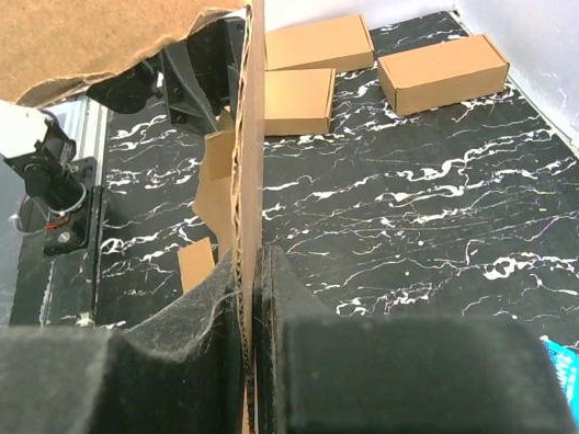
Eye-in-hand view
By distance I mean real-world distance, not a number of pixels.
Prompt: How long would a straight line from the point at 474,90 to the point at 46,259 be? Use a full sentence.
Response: A string stretched from the point at 474,90 to the point at 46,259 would measure 722 mm.

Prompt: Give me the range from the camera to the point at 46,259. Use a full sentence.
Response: Looking through the camera, the point at 46,259 is about 646 mm away.

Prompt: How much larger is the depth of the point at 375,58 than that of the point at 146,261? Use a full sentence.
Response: Along the viewing axis, the point at 375,58 lies beyond the point at 146,261 by 193 mm.

